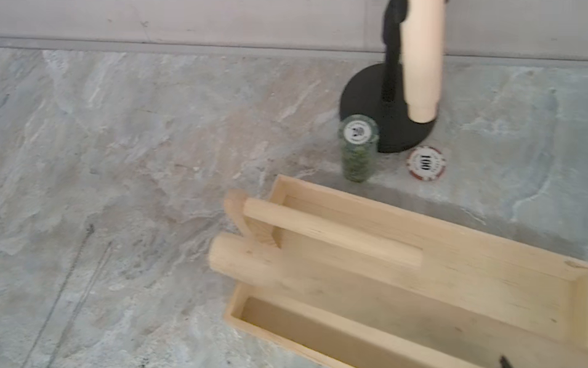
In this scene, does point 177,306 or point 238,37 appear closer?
point 177,306

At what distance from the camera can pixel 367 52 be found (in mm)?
550

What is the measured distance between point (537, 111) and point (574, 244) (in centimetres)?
14.4

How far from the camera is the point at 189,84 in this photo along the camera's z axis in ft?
1.859

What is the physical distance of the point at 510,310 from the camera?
1.292 feet

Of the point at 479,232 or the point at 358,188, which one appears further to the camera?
the point at 358,188

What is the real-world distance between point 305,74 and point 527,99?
0.874 ft

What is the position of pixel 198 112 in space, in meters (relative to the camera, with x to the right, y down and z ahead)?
(-0.129, -0.090, 0.546)

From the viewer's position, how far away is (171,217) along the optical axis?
489 mm

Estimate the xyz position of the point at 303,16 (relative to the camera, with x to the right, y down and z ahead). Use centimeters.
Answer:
(1.2, -20.5, 53.3)

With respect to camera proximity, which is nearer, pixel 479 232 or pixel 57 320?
pixel 479 232

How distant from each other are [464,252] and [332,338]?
152 mm

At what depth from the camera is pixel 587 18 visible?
461 millimetres

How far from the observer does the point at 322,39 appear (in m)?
0.560

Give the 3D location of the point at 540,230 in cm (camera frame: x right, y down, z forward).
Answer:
(24.3, 4.2, 42.0)

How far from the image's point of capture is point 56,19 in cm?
62.8

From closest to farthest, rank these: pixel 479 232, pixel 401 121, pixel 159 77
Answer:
pixel 479 232 < pixel 401 121 < pixel 159 77

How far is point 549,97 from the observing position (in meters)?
0.476

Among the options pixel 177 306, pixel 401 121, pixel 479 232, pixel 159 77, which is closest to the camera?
pixel 479 232

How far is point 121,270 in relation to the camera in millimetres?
472

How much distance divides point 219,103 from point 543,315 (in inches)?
16.46

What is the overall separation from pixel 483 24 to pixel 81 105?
0.547 meters

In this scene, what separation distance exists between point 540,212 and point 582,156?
7.8 cm
